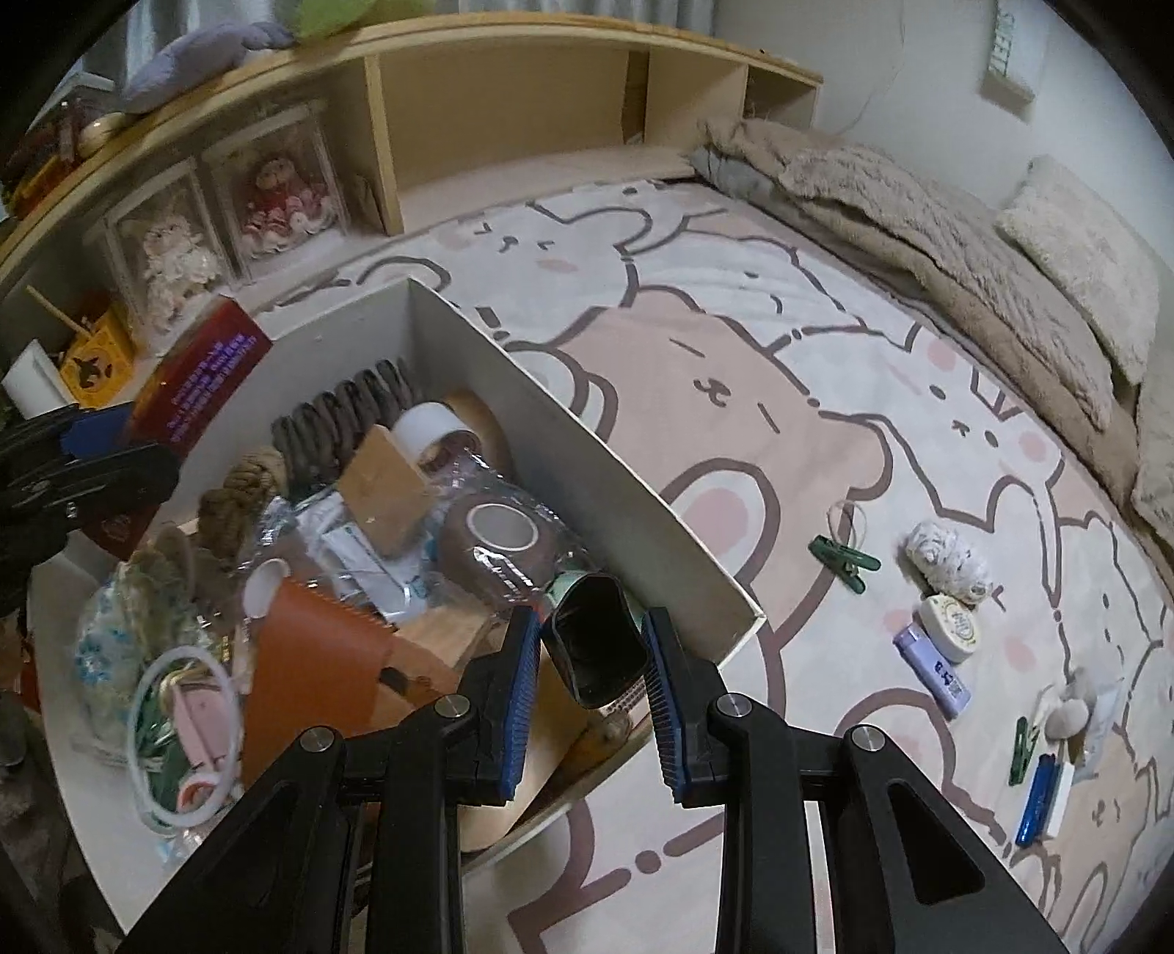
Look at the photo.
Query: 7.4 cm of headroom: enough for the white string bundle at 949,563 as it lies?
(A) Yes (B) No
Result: A
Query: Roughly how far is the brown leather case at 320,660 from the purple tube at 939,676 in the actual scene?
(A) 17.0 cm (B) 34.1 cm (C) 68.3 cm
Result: B
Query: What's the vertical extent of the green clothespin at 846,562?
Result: 3.1 cm.
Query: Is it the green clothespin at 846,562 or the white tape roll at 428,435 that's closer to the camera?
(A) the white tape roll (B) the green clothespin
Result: A
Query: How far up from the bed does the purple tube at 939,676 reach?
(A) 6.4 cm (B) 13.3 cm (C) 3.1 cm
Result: C
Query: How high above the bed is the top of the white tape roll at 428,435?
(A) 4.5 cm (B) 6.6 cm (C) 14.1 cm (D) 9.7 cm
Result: D
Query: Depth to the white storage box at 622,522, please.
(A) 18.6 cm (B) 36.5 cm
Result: A
